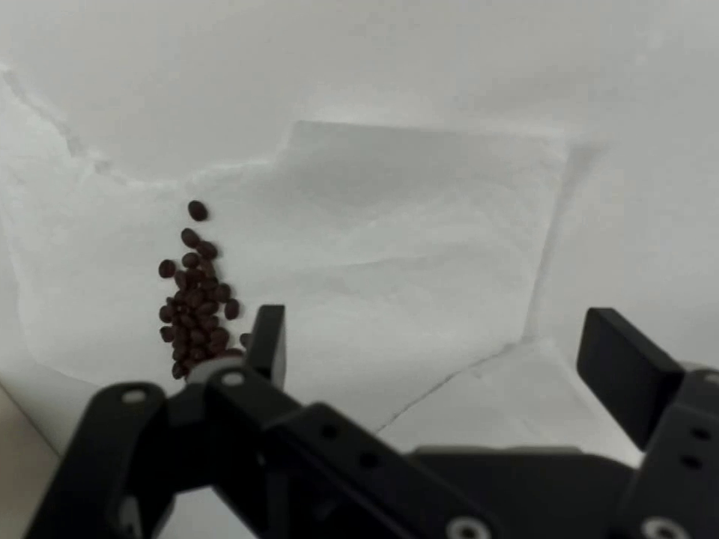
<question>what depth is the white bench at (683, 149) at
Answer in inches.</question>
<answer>7.9 inches.</answer>
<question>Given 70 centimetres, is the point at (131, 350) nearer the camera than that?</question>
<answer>Yes</answer>
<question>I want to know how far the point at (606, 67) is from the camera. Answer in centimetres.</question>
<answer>Maybe 19.5 centimetres.</answer>
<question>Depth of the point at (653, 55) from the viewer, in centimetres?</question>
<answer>Depth: 19.1 centimetres.</answer>
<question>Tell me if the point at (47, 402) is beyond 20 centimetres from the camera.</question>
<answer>Yes</answer>
